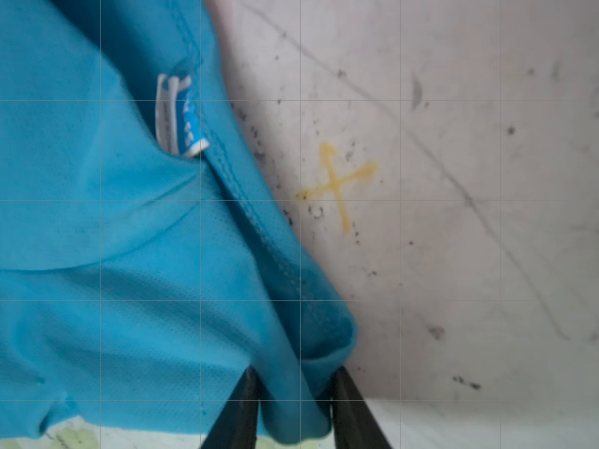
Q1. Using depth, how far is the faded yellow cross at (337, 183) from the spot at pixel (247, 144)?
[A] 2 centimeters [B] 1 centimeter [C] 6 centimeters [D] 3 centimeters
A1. [D]

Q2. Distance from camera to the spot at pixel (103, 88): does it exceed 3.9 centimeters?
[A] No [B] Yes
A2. [B]

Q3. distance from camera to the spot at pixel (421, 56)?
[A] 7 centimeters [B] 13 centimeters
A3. [A]

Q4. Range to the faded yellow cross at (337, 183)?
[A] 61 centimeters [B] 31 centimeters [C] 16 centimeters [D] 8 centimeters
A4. [D]

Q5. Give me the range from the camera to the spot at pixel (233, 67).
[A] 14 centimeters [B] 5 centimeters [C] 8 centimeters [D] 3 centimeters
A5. [C]

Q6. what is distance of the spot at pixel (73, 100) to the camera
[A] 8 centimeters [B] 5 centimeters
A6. [A]

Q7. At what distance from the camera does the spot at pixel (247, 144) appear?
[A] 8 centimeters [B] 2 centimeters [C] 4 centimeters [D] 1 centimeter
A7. [A]

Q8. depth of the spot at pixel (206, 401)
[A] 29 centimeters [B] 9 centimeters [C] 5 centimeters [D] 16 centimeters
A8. [B]

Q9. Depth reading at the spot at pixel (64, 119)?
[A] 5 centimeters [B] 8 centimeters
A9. [B]

